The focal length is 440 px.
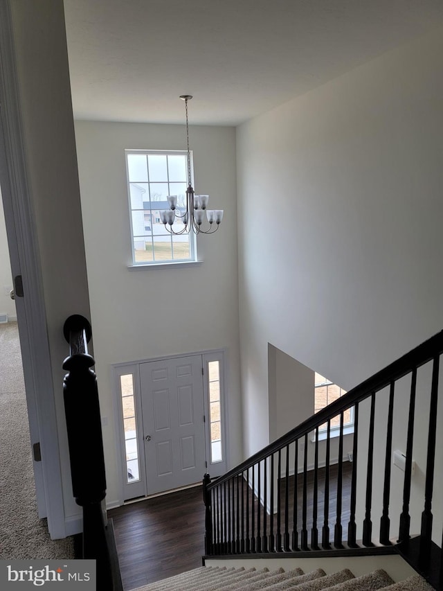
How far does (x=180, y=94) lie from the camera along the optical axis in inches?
169

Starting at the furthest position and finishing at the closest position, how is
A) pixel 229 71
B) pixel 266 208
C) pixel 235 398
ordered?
pixel 235 398, pixel 266 208, pixel 229 71

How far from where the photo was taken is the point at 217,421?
22.6 feet

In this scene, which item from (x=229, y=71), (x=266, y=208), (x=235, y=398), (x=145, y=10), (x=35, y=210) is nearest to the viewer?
(x=35, y=210)

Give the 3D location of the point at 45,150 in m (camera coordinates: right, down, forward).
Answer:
(-0.73, -0.60, 1.81)

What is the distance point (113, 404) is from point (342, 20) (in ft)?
17.5

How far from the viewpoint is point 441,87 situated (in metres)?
2.87

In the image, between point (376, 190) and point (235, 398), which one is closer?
point (376, 190)

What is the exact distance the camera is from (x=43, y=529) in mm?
2059

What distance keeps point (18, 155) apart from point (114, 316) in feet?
14.4

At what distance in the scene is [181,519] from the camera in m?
6.00

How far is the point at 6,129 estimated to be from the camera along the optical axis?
1.74 meters

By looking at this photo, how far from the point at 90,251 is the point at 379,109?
12.8 feet

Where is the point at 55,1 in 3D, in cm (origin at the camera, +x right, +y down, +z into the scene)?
(-67, -118, 176)

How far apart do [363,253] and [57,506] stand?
9.82 feet

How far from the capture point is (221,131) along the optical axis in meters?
6.17

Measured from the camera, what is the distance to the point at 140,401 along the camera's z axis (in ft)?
21.0

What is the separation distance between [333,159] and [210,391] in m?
4.07

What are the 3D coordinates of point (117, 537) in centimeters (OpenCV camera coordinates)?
(-136, 315, 569)

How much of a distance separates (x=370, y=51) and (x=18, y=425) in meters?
3.74

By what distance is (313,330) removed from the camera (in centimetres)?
463

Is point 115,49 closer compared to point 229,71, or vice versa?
point 115,49
